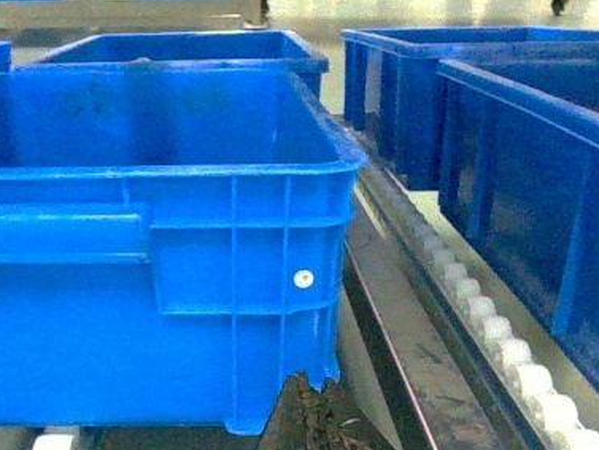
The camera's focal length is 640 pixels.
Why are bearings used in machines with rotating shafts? Bearings support the shaft and reduce friction so that it can turn smoothly.
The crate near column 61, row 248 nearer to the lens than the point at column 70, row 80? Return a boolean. true
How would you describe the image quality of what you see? The picture is grainy and somewhat soft, with bright, washed-out areas.
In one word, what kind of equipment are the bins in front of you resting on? Conveyor
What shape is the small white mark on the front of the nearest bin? Round, like a dot
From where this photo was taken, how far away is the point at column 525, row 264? 548 millimeters
